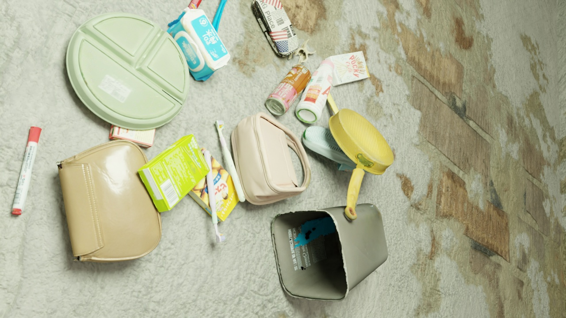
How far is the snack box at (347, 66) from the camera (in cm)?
121.1
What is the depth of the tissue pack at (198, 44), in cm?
85.2
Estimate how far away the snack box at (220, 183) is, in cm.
85.6
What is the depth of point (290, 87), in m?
0.99
